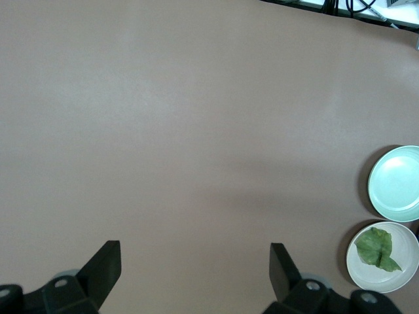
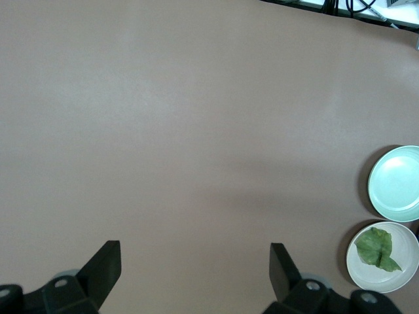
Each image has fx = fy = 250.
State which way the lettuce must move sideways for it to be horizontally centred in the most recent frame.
left
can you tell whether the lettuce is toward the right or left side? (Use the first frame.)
right
